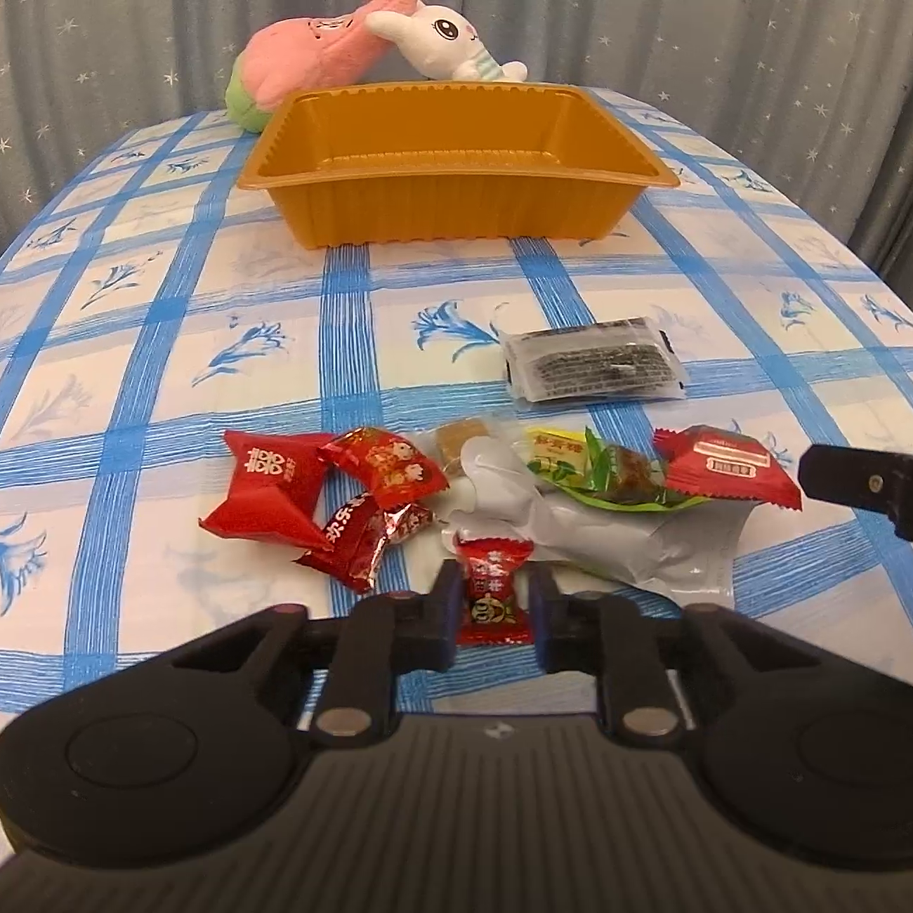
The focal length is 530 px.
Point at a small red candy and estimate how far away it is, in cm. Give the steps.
Pixel: (385, 461)
Edges: (365, 487), (407, 441)
Size in pixels = √((407 - 365)² + (487 - 441)²) = 62 px
Actual size ≈ 2.3 cm
Distance from the camera = focal length · actual size / size in pixels = 530 · 2.3 / 62 = 19.7 cm
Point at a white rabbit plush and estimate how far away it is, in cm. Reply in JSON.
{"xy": [435, 39], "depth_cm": 41.2}
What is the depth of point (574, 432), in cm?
22.9
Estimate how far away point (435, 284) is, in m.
0.293
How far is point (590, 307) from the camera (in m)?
0.291
